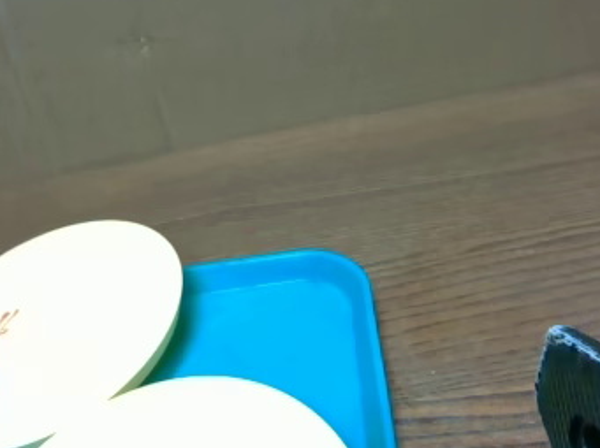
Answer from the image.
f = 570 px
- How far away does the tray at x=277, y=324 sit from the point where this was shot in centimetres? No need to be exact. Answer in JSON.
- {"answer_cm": 36}
